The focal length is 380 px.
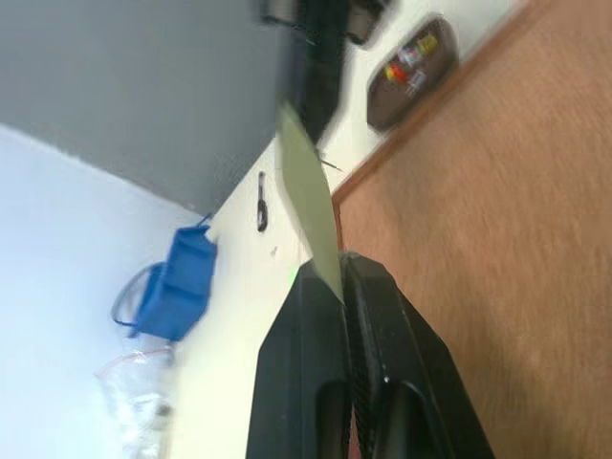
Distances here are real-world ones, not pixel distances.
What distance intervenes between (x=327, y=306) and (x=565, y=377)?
109 mm

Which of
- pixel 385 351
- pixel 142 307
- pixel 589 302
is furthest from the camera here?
pixel 142 307

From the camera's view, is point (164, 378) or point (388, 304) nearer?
point (388, 304)

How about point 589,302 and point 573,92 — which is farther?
point 573,92

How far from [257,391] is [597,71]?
0.211 meters

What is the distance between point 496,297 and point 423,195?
91 millimetres

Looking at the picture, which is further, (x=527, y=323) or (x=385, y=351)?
(x=527, y=323)

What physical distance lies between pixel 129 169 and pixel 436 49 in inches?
27.16

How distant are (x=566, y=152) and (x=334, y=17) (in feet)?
0.391

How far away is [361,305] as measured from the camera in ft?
0.230

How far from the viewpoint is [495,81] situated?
0.760ft

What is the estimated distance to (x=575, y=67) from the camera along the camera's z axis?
0.187 metres

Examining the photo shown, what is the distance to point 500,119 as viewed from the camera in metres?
0.213

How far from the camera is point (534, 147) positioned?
184 millimetres

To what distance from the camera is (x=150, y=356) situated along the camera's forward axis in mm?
618

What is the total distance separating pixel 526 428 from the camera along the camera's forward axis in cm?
13.0

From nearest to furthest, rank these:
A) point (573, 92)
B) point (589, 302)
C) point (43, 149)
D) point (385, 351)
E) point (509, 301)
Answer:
point (385, 351) < point (589, 302) < point (509, 301) < point (573, 92) < point (43, 149)

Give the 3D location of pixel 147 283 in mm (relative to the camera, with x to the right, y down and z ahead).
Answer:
(-268, 88, 635)

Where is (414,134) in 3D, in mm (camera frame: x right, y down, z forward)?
(80, -72, 277)

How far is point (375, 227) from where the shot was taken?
26.2cm

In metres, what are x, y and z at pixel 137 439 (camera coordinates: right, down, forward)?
(-0.227, 0.279, 0.500)

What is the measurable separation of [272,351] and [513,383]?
11.8 centimetres

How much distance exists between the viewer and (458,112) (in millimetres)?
247
